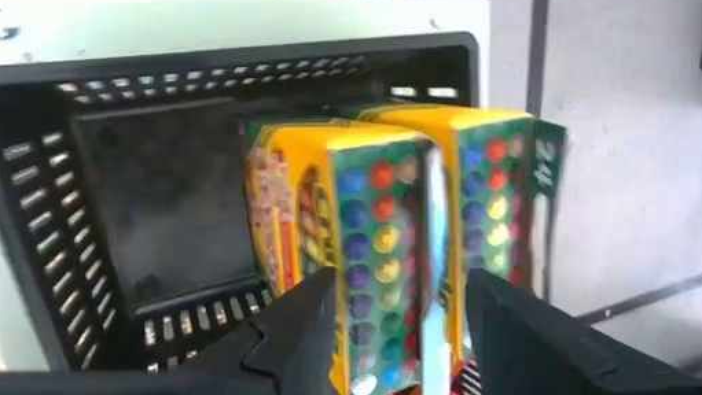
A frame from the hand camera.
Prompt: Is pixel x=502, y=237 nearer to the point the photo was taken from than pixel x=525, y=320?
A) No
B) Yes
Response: A) No

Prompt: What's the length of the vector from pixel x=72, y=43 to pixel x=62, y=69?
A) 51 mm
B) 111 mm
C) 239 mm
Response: A) 51 mm

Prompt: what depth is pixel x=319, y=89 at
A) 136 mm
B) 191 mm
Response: B) 191 mm

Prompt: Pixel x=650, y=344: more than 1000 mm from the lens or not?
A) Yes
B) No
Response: A) Yes

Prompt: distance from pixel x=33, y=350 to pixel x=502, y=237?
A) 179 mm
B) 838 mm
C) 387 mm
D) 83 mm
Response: A) 179 mm

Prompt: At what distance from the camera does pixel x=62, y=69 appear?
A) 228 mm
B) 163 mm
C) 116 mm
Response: C) 116 mm

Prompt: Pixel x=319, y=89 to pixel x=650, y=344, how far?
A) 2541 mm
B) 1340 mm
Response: A) 2541 mm

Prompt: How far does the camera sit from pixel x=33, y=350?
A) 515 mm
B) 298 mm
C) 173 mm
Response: C) 173 mm

